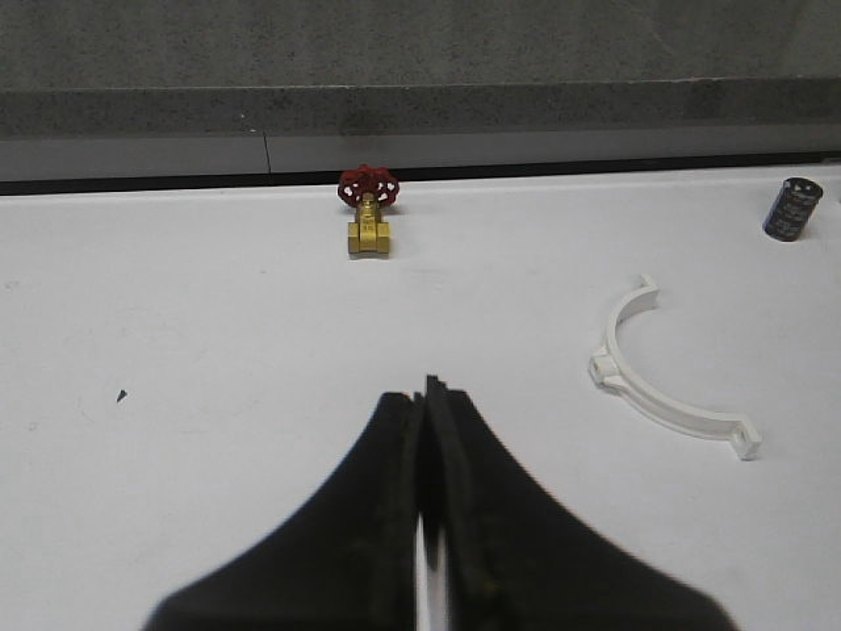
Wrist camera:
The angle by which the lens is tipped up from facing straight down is 44 deg.
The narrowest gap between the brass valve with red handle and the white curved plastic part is 6.9in.
